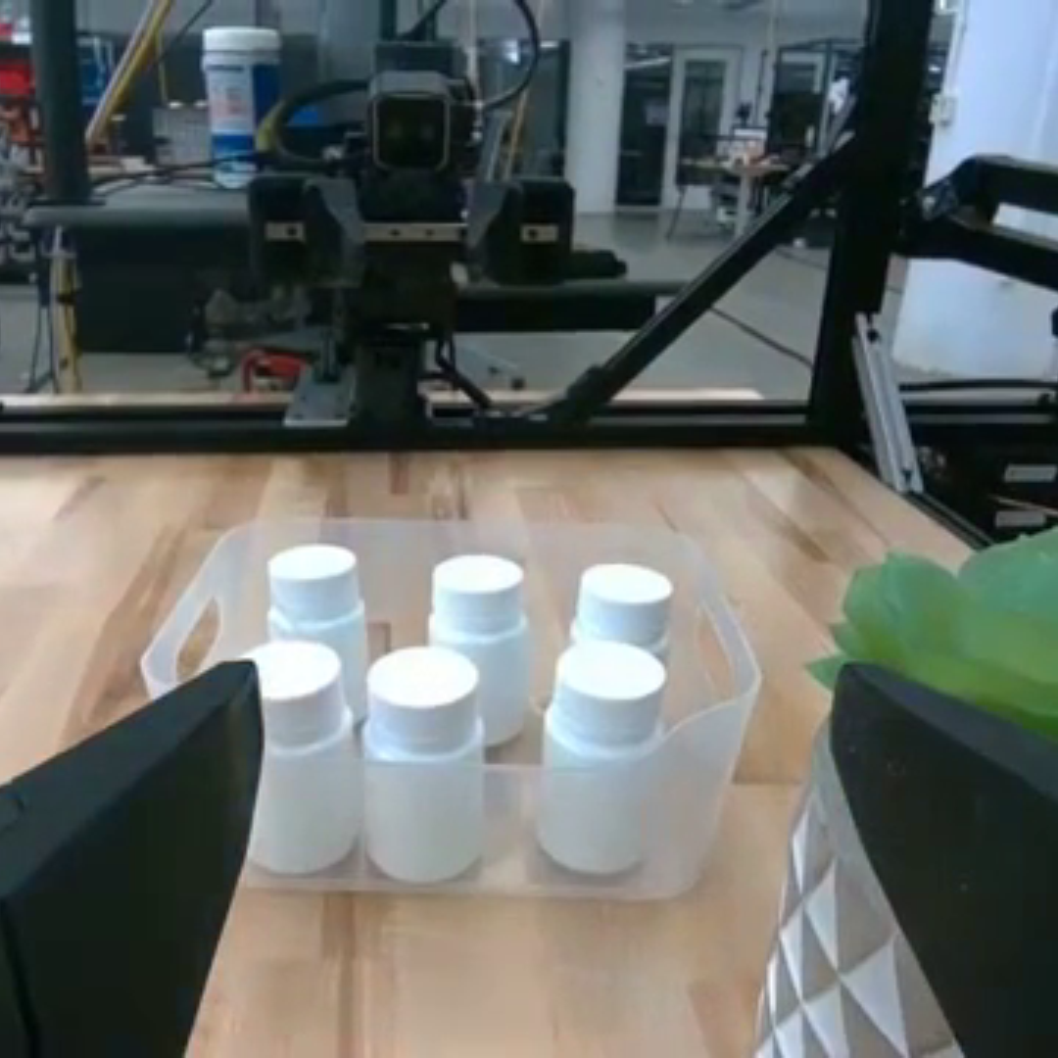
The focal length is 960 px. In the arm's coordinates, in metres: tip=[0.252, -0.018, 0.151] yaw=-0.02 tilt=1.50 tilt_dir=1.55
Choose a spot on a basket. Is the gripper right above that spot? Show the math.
Basket: pixel (709, 771)
Spot straight below the gripper: below the picture
Gap right in the picture ≈ 0.078 m
Gap up in the picture ≈ 0.183 m
Picture right, in the arm's axes = (cos(yaw), sin(yaw)) = (cos(-0.02), sin(-0.02)) = (1.000, -0.020)
Picture up, in the arm's axes = (-sin(yaw), cos(yaw)) = (0.020, 1.000)
Move = gap right × picture right + gap up × picture up = 0.078 × (1.000, -0.020) + 0.183 × (0.020, 1.000) = (0.082, 0.181) m
Goal = tip + move = (0.252, -0.018) + (0.082, 0.181) = (0.334, 0.163) m
Distance to move = √(0.082² + 0.181²) = 0.199 m
Lined up (within 0.02 m)? 0.199 ≥ 0.02, so no
